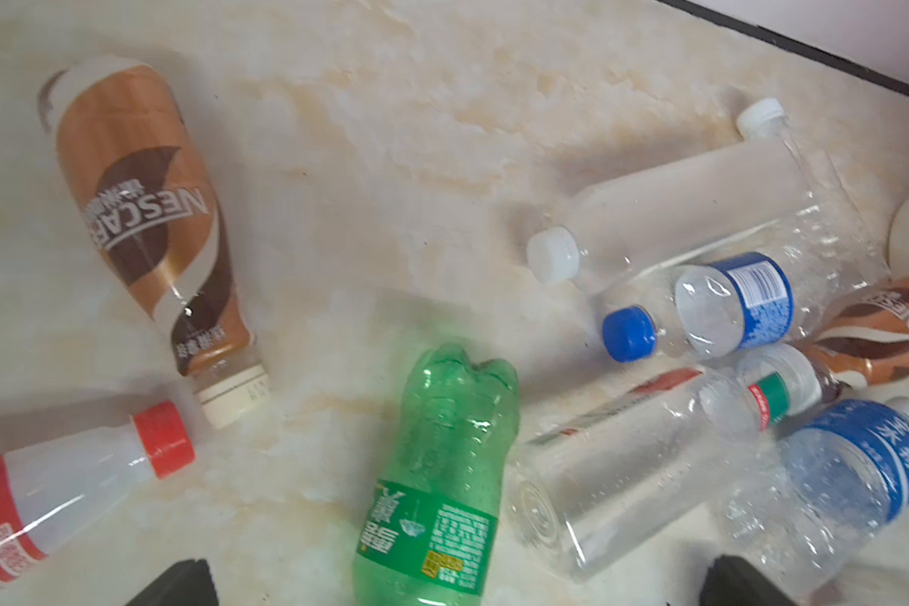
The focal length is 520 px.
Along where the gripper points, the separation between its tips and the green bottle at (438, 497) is 0.11 m.
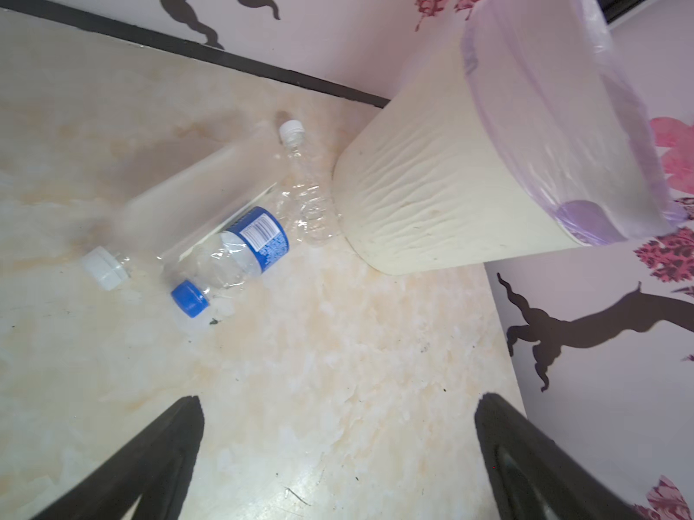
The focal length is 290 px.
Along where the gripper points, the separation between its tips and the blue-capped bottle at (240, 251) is 0.19 m.
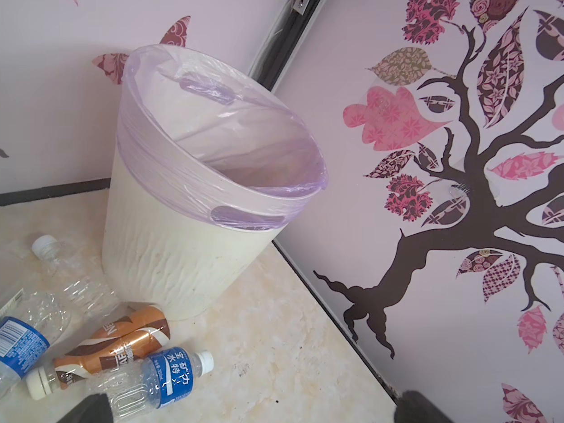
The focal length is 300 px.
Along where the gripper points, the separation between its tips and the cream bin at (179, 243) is 0.25 m.
